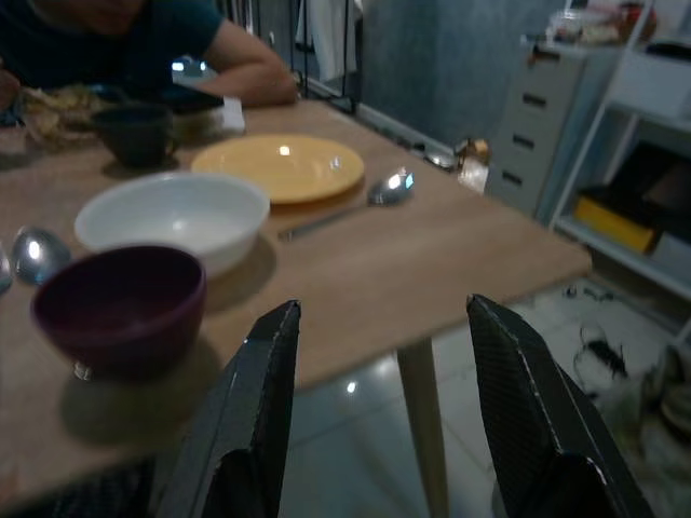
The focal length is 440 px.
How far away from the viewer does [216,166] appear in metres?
0.557

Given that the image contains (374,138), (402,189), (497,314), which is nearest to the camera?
(497,314)

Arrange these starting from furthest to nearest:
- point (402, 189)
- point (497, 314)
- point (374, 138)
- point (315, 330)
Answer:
point (374, 138) → point (402, 189) → point (315, 330) → point (497, 314)

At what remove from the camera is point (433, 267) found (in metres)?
0.419

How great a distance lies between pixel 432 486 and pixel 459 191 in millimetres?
457

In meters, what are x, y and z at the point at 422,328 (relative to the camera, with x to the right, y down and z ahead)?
(0.057, 0.054, 0.347)

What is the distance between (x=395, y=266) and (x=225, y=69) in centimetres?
59.2

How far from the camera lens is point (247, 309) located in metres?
0.353

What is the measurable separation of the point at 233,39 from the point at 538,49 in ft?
3.559

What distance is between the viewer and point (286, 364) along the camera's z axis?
8.9 centimetres

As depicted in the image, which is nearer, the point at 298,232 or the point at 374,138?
the point at 298,232

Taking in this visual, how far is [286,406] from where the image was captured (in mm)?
86

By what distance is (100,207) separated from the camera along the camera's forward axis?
38.4 cm

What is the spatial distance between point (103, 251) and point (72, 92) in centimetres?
50.4

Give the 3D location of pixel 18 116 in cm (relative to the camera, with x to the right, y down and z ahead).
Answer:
(-46.4, -20.2, 62.0)

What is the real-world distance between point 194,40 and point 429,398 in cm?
70.8

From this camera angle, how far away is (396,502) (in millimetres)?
880

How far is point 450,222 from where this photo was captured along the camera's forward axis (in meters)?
0.493

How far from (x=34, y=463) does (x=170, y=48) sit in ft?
2.392

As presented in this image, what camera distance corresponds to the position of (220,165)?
1.839ft

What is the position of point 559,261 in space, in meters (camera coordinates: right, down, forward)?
(0.207, 0.002, 0.436)

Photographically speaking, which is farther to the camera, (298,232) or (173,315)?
(298,232)

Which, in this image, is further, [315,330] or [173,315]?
[315,330]
